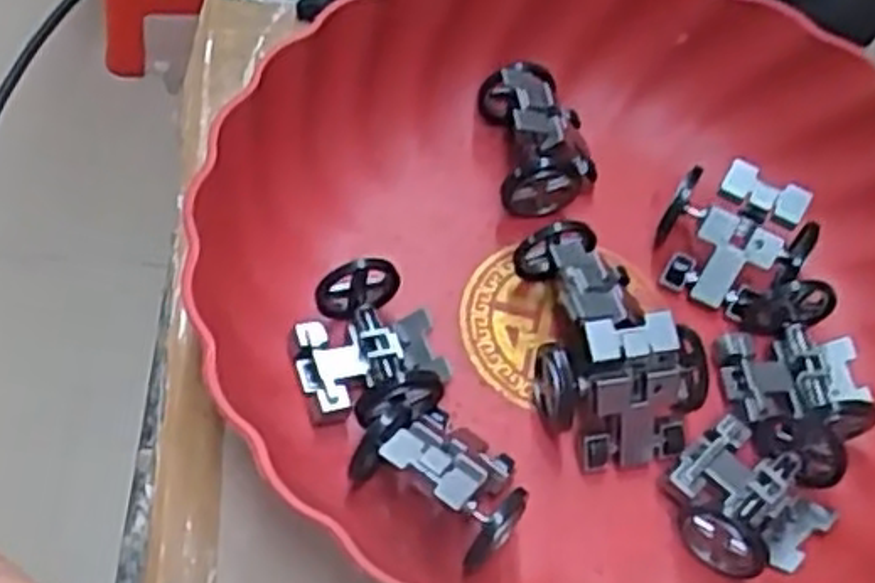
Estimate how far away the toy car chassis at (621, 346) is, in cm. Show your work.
Opposite edges: (582, 221), (582, 471)
Physical size ≈ 7.8 cm
Apparent size = 471 − 221 = 250 px
Focal length ≈ 1030 px
Depth = focal length × physical size ÷ apparent size = 1030 × 7.8 ÷ 250 = 32.1 cm
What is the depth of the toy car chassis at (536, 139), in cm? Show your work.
Opposite edges: (514, 61), (554, 214)
Physical size ≈ 5.5 cm
Apparent size = √((554 − 514)² + (214 − 61)²) = 158 px
Depth = focal length × physical size ÷ apparent size = 1030 × 5.5 ÷ 158 = 35.9 cm
